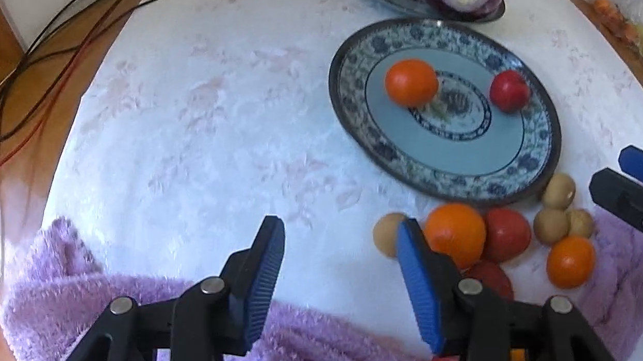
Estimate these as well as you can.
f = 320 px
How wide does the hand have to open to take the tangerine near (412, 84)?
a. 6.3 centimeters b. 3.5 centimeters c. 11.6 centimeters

b. 3.5 centimeters

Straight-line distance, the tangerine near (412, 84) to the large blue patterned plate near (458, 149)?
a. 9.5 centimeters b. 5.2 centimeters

b. 5.2 centimeters

